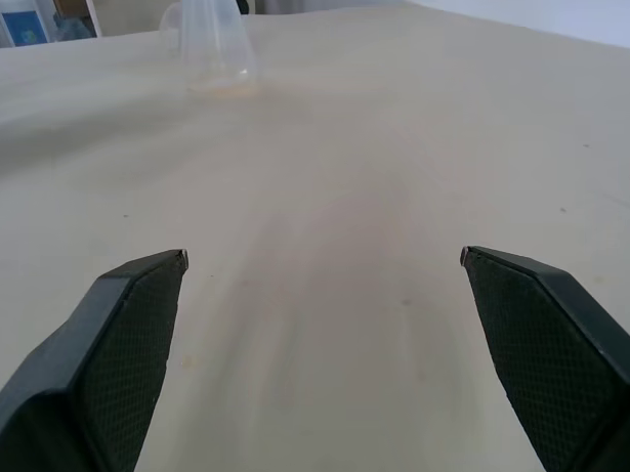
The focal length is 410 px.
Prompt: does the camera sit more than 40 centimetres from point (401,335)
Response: Nope

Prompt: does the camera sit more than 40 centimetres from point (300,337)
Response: Nope

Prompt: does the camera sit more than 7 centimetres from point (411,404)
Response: Yep

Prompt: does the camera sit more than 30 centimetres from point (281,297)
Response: Nope

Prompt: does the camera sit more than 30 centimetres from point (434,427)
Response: Nope

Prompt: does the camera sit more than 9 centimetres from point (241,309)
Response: Yep

